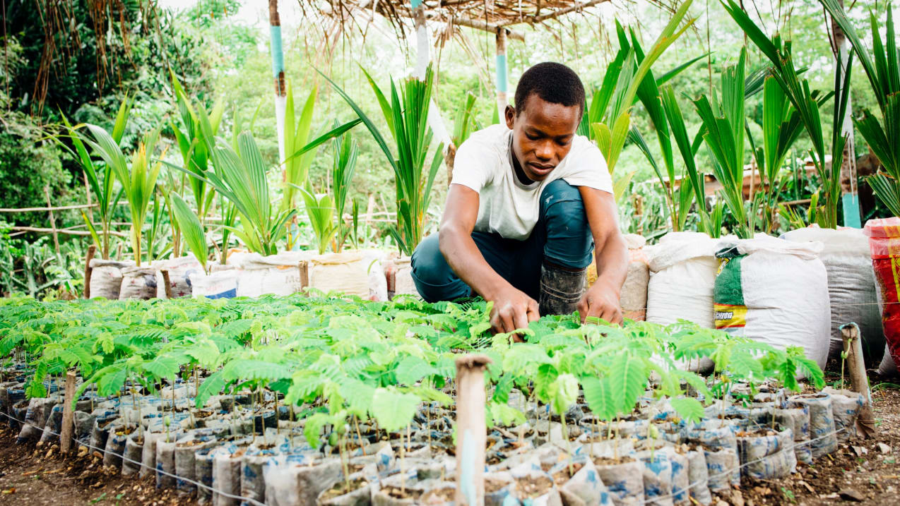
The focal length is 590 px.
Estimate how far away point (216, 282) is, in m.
3.148
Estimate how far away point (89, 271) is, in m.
3.654
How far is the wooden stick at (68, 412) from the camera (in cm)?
137.3
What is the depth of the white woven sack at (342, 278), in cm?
293.2
